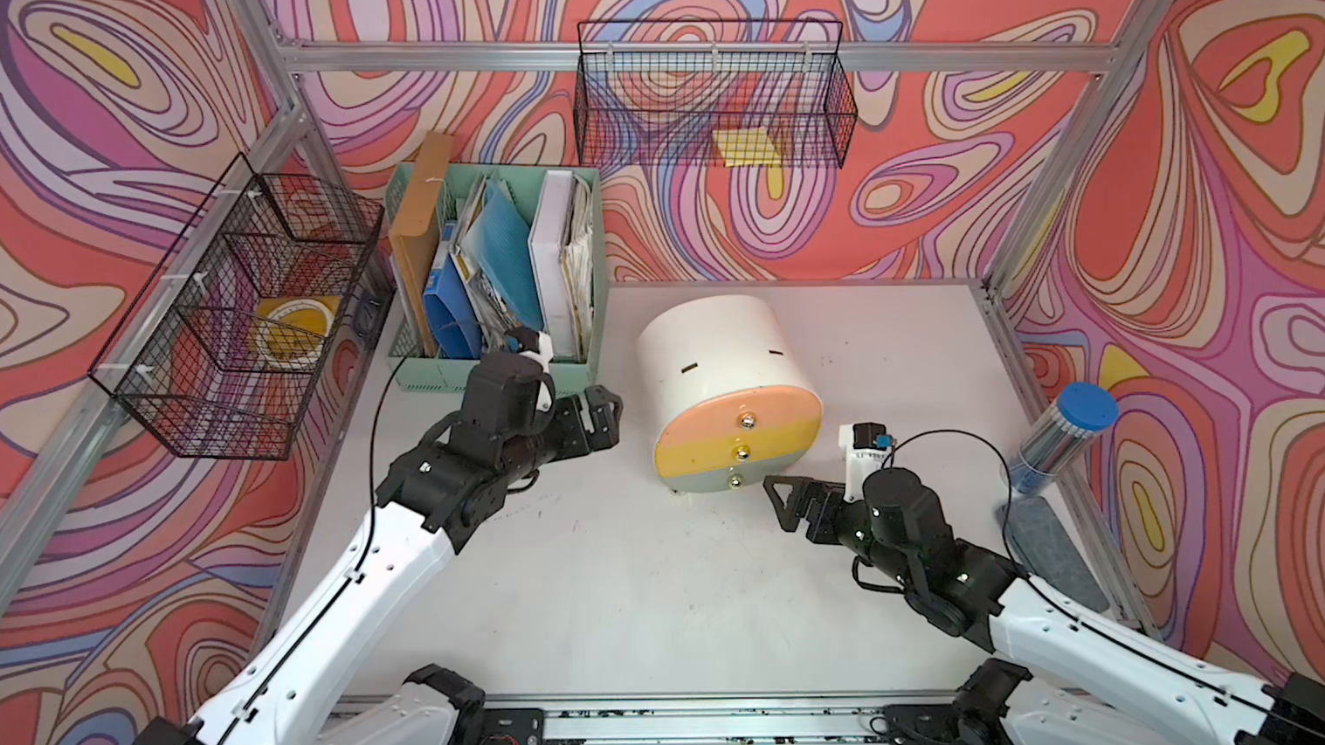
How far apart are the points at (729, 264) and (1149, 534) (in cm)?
77.1
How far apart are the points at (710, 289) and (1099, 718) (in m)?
0.864
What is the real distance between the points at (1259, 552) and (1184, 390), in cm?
20.1
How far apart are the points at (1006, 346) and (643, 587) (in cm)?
78.9
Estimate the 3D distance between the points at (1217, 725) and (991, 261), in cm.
93.5
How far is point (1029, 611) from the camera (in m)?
0.552
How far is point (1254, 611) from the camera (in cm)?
72.4
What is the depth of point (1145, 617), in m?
0.892
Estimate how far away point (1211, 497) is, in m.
0.777
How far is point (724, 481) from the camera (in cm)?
91.3
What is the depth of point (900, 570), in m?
0.647
